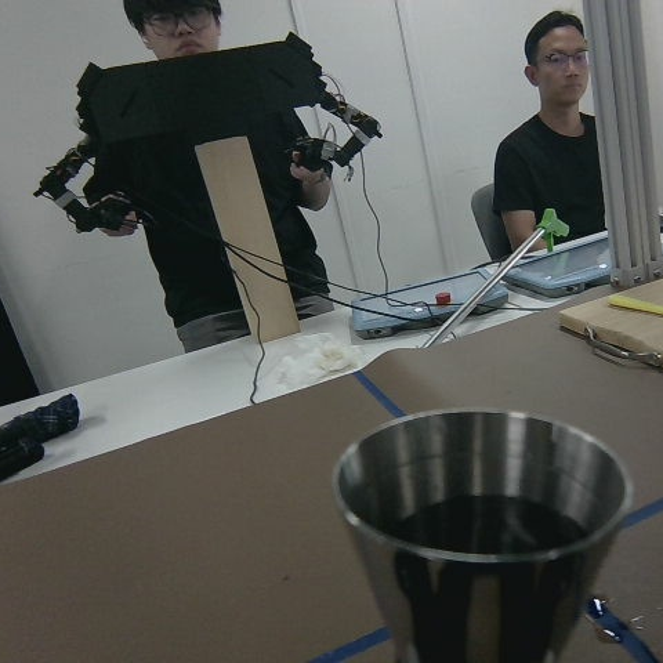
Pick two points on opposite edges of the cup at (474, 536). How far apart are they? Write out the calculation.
Physical span ≈ 4.0 cm
Edges: (352, 536), (612, 536)
Apparent span = 612 - 352 = 260 px
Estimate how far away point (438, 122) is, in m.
2.699
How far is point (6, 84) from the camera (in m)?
2.064
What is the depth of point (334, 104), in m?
1.285
